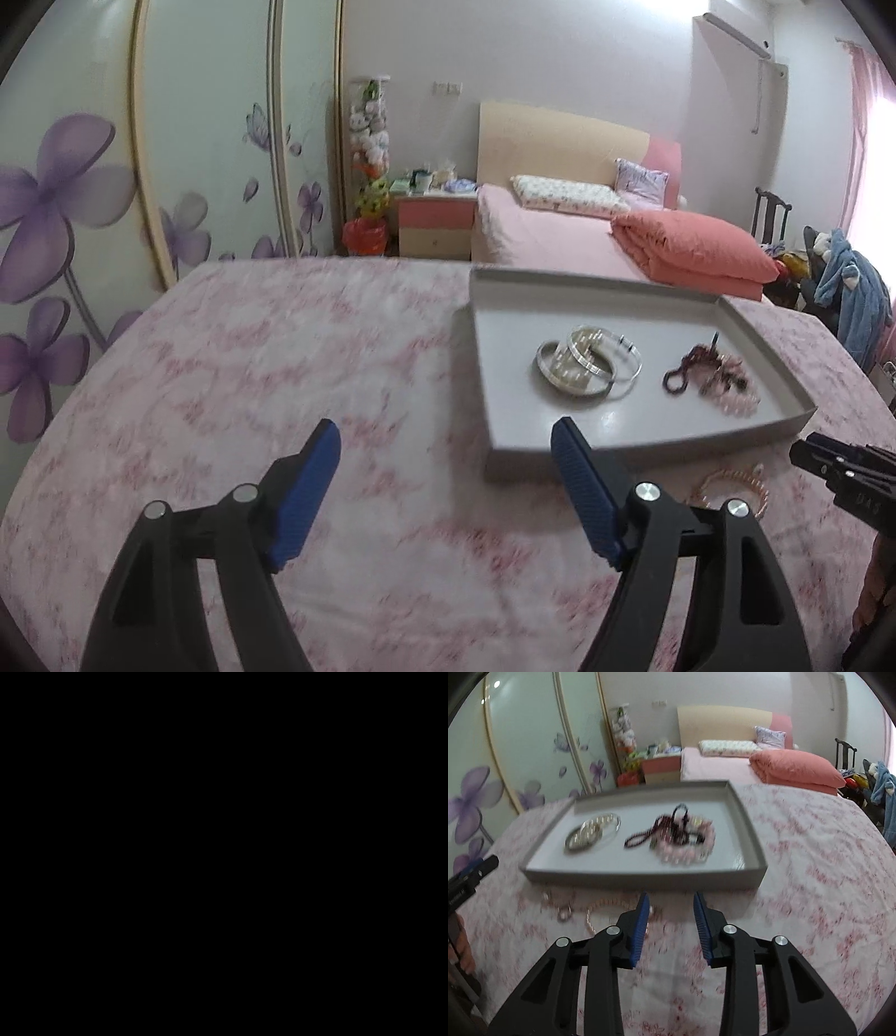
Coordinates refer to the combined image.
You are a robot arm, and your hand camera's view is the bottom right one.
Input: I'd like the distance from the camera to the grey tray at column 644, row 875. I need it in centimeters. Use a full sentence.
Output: In this image, the depth of the grey tray at column 644, row 875 is roughly 15.2 centimeters.
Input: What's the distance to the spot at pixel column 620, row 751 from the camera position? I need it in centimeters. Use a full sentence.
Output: The estimated depth of the spot at pixel column 620, row 751 from the camera is 182.5 centimeters.
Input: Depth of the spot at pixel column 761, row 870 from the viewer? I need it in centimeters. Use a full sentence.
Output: From the lens, the spot at pixel column 761, row 870 is about 13.9 centimeters away.
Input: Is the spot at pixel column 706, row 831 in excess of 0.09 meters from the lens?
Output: Yep
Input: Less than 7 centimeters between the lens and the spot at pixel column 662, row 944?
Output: Nope
